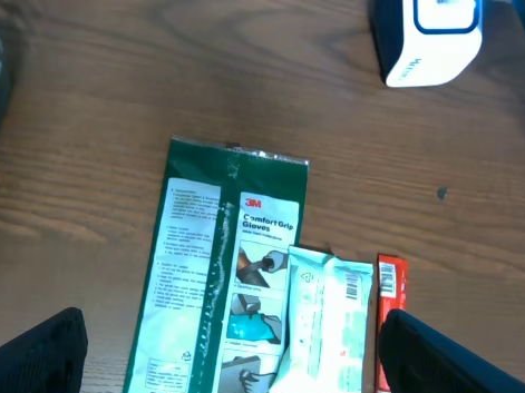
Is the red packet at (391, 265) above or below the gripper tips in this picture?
above
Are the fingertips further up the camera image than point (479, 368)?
yes
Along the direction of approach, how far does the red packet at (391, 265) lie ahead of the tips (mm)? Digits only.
221
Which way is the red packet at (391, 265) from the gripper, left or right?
right
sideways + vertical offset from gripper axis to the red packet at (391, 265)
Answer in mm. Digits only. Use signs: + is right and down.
159, 141
